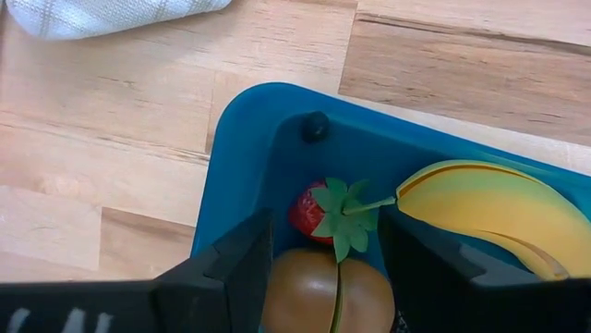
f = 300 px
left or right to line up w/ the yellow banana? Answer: right
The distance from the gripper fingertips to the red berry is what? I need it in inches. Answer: 1.1
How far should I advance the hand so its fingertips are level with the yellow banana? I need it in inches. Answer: 0.6
